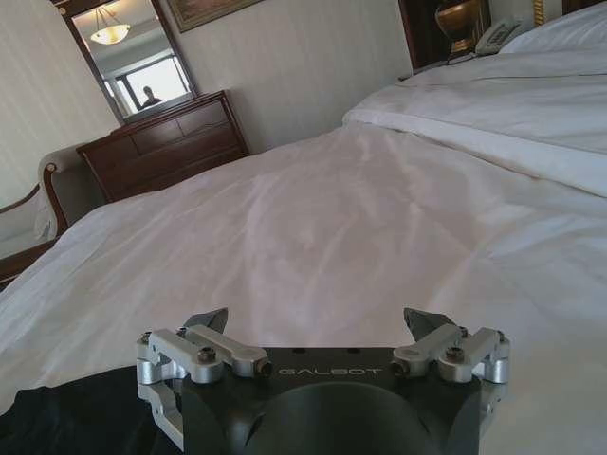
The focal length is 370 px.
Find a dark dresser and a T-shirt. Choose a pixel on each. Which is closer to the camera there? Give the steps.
Dark dresser: pixel (165, 142), depth ≈ 273.2 cm
T-shirt: pixel (76, 417), depth ≈ 36.1 cm
Comparison: 36.1 < 273.2
Closer to the camera: T-shirt
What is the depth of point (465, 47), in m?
1.932
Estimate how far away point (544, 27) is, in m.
1.225
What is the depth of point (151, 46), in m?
2.881
